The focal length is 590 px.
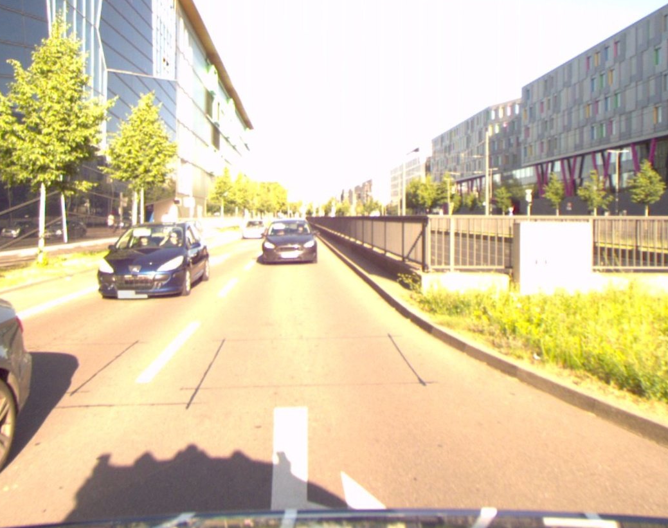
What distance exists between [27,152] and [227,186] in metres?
43.7

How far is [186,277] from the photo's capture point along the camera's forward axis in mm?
11472

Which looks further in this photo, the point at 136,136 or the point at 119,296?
the point at 136,136

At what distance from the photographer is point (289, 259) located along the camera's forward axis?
18.1m

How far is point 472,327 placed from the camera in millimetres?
7779

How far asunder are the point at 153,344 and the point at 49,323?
2.88m

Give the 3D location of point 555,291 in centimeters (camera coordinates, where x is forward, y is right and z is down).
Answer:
(989, 352, 41)

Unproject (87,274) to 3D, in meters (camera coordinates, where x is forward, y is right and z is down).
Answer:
(17.26, -7.54, 0.32)

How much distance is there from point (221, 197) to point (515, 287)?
170 feet

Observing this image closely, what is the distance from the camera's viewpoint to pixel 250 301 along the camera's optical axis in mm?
11426

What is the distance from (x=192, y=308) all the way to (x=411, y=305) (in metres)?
3.96

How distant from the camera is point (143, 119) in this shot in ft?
85.7

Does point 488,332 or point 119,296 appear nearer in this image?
point 488,332

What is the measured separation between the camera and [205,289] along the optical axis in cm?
1338

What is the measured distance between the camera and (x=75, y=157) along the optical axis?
54.3 feet

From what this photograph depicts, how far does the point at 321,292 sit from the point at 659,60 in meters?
80.7

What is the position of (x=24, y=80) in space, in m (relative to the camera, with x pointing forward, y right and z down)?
(16.02, -9.09, -5.31)

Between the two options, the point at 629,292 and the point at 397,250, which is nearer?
the point at 629,292

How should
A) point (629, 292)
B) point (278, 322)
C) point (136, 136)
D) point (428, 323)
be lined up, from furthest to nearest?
point (136, 136), point (629, 292), point (278, 322), point (428, 323)

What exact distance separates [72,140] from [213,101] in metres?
64.0

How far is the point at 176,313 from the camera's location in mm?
10280

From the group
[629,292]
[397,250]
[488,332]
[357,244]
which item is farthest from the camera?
[357,244]

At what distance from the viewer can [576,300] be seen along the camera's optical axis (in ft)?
29.6
